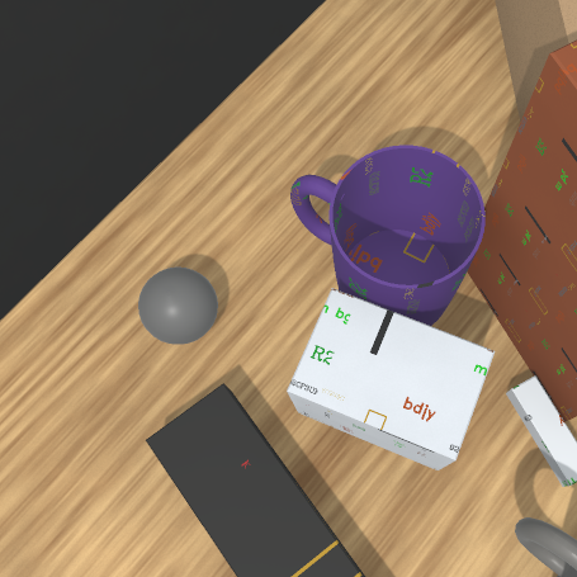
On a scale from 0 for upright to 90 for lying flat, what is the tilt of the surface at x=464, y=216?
~1 degree.
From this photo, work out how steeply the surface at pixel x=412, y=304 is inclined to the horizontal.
~89 degrees.
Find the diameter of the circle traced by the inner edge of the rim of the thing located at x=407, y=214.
~68 mm.
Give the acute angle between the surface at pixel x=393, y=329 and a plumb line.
~90 degrees.
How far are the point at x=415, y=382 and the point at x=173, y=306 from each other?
~135 mm.
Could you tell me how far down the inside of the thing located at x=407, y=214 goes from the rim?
~93 mm.
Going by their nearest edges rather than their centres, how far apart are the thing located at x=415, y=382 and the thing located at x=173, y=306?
~61 mm.
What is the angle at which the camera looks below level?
~71 degrees.
